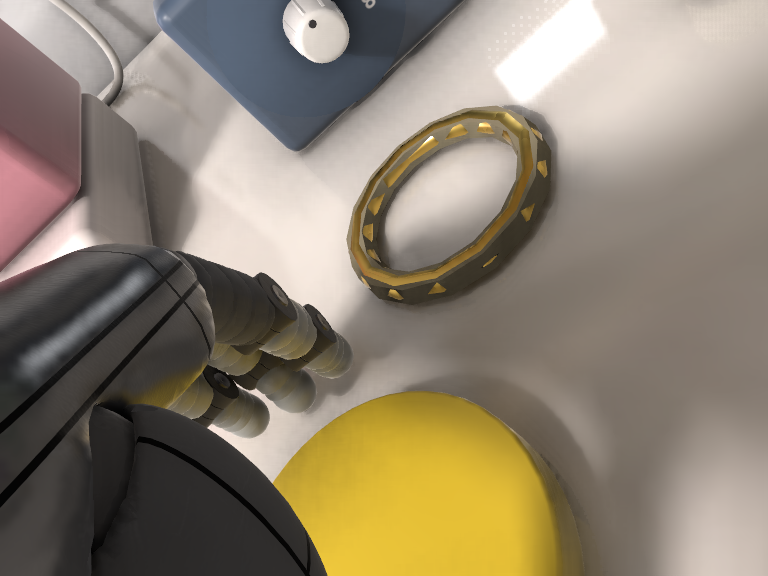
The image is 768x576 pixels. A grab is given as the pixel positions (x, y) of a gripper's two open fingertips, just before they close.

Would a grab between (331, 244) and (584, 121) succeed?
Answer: Yes

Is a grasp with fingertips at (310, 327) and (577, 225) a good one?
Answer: No

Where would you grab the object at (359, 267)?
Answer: [[337, 304], [563, 98]]

